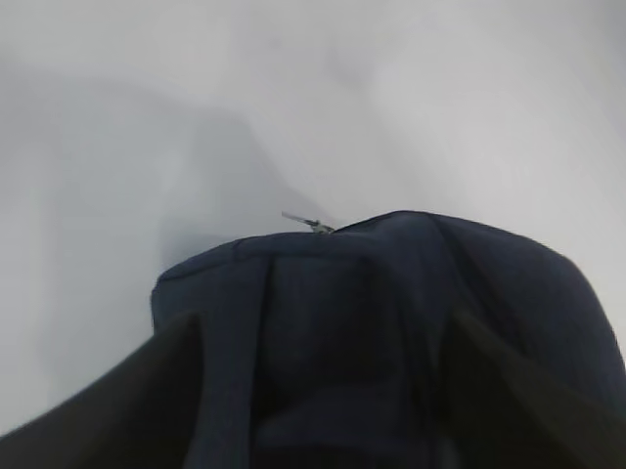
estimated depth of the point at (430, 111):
0.37 m.
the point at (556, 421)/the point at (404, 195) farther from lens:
The point at (404, 195).
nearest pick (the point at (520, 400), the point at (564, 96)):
The point at (520, 400).
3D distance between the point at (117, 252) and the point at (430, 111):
0.25 m.
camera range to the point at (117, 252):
0.30 m.
